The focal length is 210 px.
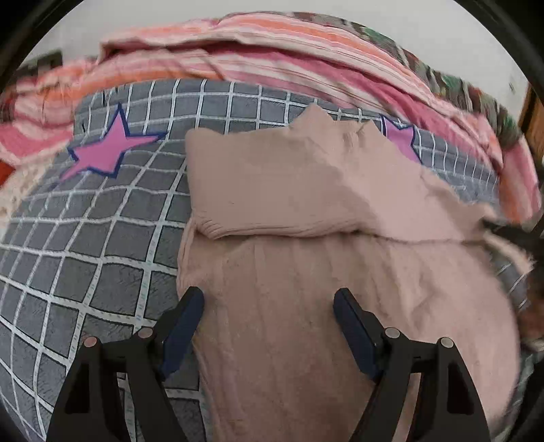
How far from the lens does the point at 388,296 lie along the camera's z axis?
120 mm

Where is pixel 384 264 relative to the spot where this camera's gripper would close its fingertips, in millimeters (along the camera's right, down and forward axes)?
(86, -14, 8)

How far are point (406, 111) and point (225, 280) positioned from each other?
16.35 inches

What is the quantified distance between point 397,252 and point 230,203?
0.14 meters

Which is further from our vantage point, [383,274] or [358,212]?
[358,212]

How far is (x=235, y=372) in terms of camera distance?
83 millimetres

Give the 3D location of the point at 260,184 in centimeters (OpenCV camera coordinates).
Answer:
(-0.7, -4.3, 16.9)

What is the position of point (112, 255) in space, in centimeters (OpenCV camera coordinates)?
(-10.8, 1.3, 11.4)

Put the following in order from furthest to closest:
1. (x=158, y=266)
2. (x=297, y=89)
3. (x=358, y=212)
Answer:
(x=297, y=89) → (x=358, y=212) → (x=158, y=266)

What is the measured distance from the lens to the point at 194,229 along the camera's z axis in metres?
0.14

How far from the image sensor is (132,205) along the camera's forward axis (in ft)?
0.48

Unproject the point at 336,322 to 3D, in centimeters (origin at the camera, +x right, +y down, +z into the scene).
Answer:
(3.7, 4.8, 10.6)

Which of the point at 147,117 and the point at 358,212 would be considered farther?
the point at 147,117

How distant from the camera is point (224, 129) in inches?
9.95

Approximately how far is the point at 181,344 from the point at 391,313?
0.12 m

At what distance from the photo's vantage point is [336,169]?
8.62 inches

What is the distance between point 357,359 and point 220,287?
80 mm

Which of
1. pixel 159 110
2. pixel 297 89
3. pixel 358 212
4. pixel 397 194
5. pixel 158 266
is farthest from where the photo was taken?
pixel 297 89

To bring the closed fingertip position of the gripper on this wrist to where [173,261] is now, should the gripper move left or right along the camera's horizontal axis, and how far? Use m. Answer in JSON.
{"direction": "left", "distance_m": 0.061}

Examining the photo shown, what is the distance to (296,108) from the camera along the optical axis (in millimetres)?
263

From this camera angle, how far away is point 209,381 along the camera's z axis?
7.8cm

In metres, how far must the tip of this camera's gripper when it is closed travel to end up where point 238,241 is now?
0.04

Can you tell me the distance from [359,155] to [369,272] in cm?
19.0

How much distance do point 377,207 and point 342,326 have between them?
0.14m

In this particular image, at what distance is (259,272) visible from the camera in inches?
4.79

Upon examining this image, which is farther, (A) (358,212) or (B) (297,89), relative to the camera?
(B) (297,89)

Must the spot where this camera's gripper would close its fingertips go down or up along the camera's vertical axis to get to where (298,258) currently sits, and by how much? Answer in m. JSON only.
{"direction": "up", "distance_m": 0.021}
